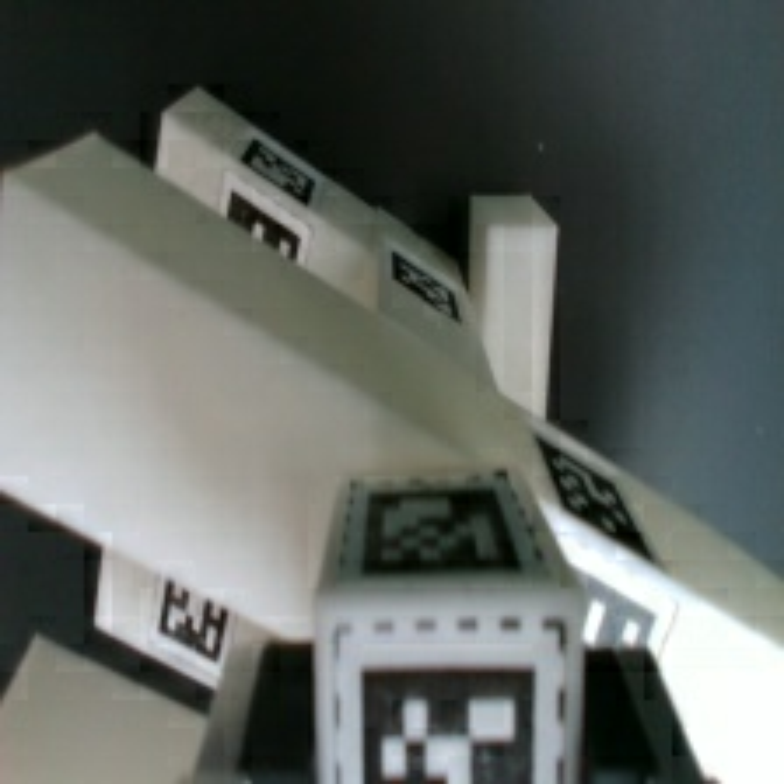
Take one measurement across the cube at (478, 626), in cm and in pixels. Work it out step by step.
True size ≈ 3.0 cm
Endpoints: (316, 626), (579, 626)
Size in pixels = 579 - 316 = 263 px
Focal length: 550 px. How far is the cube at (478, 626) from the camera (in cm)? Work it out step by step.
Distance from the camera = focal length × true size / size in pixels = 550 × 3.0 / 263 = 6.3 cm
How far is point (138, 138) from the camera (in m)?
0.180
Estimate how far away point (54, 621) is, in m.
0.214
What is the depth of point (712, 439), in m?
0.209
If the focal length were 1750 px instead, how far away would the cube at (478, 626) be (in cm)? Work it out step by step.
Distance from the camera = focal length × true size / size in pixels = 1750 × 3.0 / 263 = 20.0 cm
